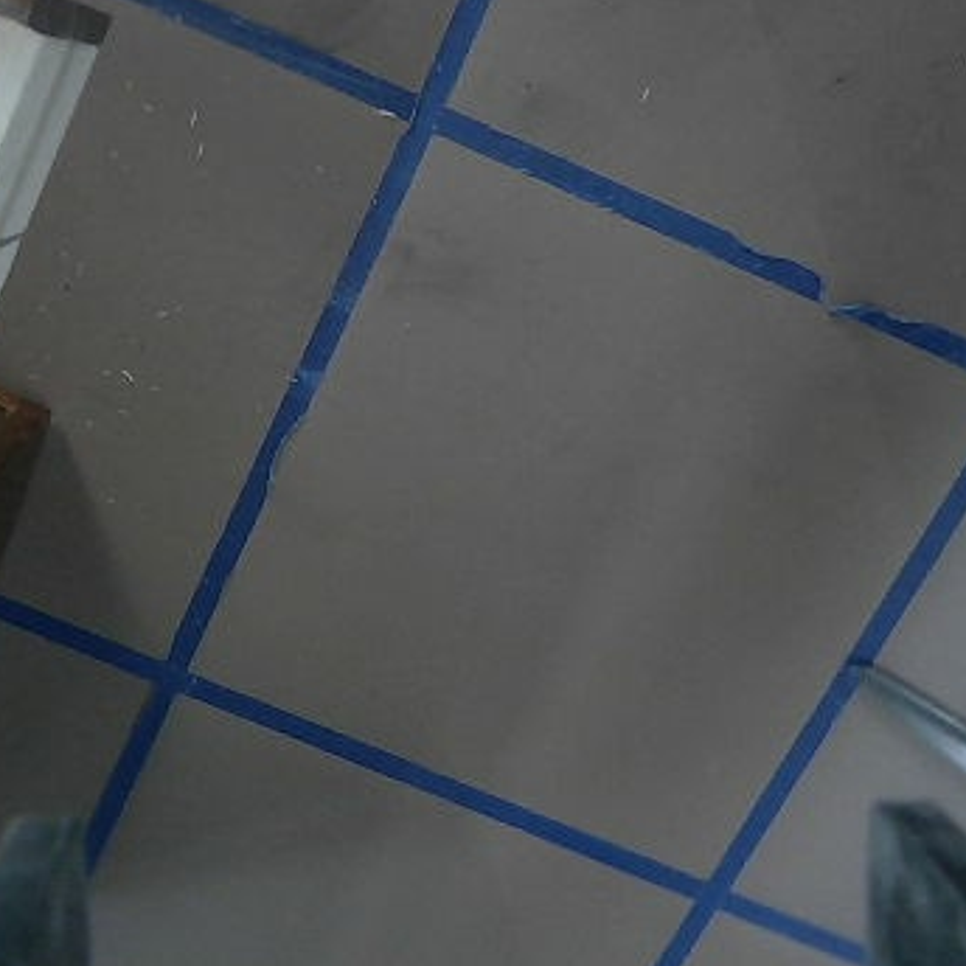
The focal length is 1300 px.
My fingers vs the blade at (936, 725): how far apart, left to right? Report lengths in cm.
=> Close to 20.3 cm to the right.
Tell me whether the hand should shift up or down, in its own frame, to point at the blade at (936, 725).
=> It's down in the gripper's frame.
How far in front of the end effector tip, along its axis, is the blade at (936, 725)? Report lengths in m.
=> Looks like 0.333 m.
